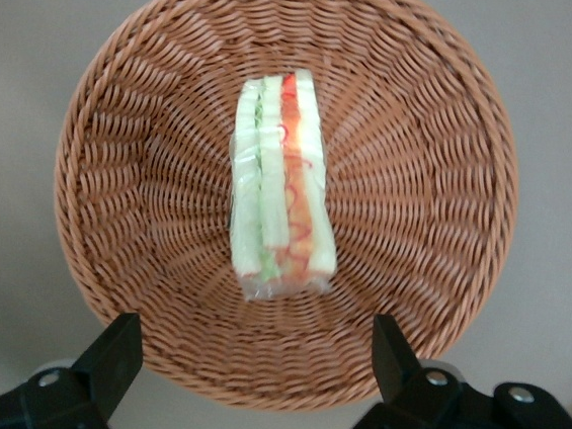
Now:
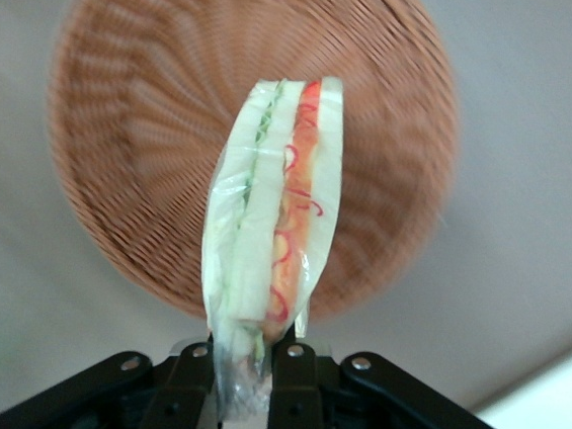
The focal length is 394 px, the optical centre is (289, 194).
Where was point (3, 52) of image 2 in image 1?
out of view
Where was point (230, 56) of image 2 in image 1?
hidden
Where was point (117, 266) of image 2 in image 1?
hidden
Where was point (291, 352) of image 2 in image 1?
on the gripper
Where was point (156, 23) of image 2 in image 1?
[182, 79]
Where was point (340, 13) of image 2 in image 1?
[387, 71]
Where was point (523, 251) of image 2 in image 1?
[564, 300]
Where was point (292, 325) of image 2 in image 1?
on the gripper
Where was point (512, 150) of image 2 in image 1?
[550, 201]
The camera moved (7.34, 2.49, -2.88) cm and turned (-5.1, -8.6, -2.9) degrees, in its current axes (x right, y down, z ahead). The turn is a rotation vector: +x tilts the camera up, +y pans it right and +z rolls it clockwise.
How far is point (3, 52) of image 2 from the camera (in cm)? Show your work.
In image 1: out of view, so can't triangulate
Depth by eye: about 35.0 cm
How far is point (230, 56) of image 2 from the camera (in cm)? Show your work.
In image 1: hidden, so can't triangulate
Depth by eye: about 30.2 cm
